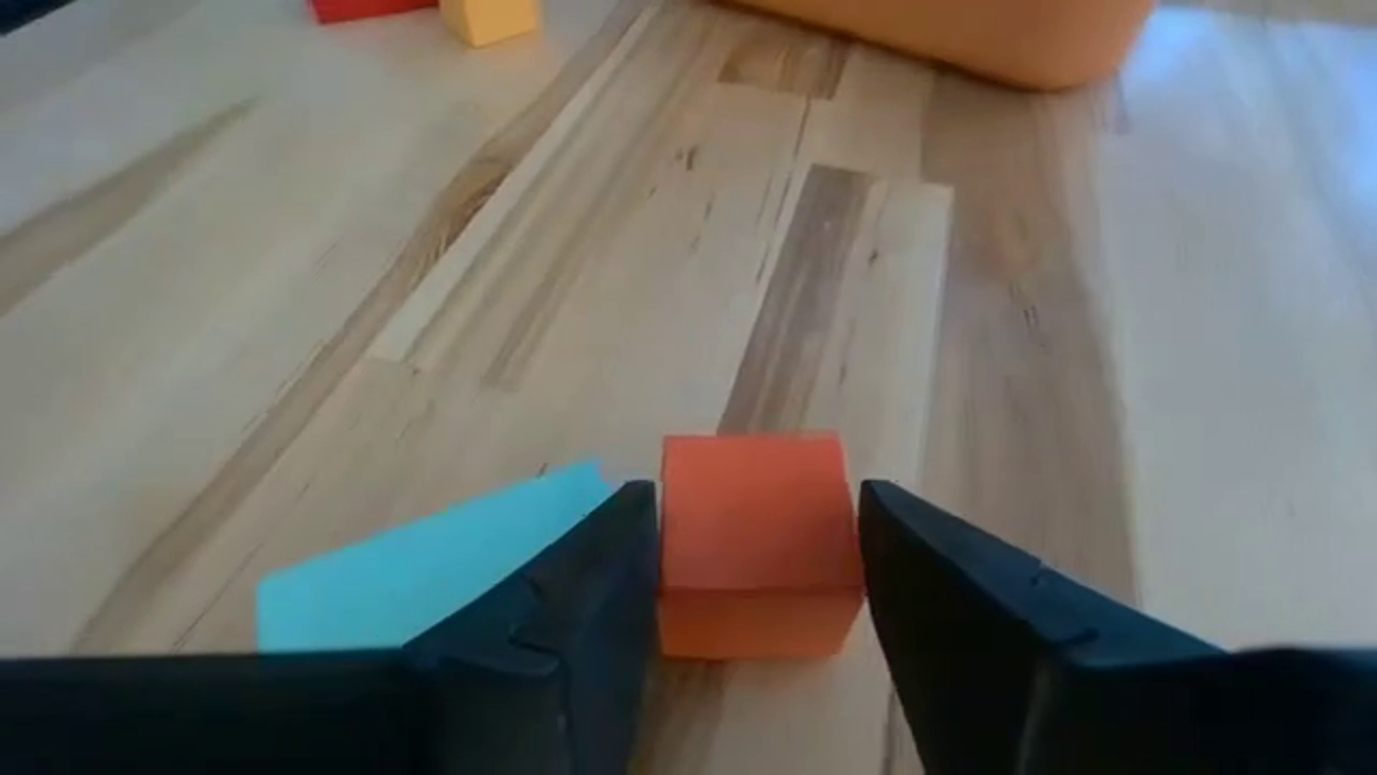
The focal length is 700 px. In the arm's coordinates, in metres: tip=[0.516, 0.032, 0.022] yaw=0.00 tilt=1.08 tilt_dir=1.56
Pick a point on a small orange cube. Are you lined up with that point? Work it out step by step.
Small orange cube: pixel (762, 582)
Going straight down, the gripper lands at: (768, 515)
Error right in the picture ≈ -0.001 m
Error up in the picture ≈ -0.011 m
Picture right, in the arm's axes = (cos(yaw), sin(yaw)) = (cos(0.00), sin(0.00)) = (1.000, 0.000)
Picture up, in the arm's axes = (-sin(yaw), cos(yaw)) = (0.000, 1.000)
Move = error right × picture right + error up × picture up = -0.001 × (1.000, 0.000) + (-0.011) × (0.000, 1.000) = (-0.001, -0.011) m
Goal = tip + move = (0.516, 0.032) + (-0.001, -0.011) = (0.515, 0.021) m
Length of the move = √((-0.001)² + (-0.011)²) = 0.011 m
Lined up (within 0.02 m)? 0.011 < 0.02, so yes
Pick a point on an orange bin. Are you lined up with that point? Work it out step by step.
Orange bin: pixel (1040, 44)
Going straight down, the gripper lands at: (768, 515)
Error right in the picture ≈ 0.102 m
Error up in the picture ≈ 0.183 m
Picture right, in the arm's axes = (cos(yaw), sin(yaw)) = (cos(0.00), sin(0.00)) = (1.000, 0.000)
Picture up, in the arm's axes = (-sin(yaw), cos(yaw)) = (0.000, 1.000)
Move = error right × picture right + error up × picture up = 0.102 × (1.000, 0.000) + 0.183 × (0.000, 1.000) = (0.102, 0.183) m
Goal = tip + move = (0.516, 0.032) + (0.102, 0.183) = (0.618, 0.215) m
Length of the move = √(0.102² + 0.183²) = 0.210 m
Lined up (within 0.02 m)? 0.210 ≥ 0.02, so no
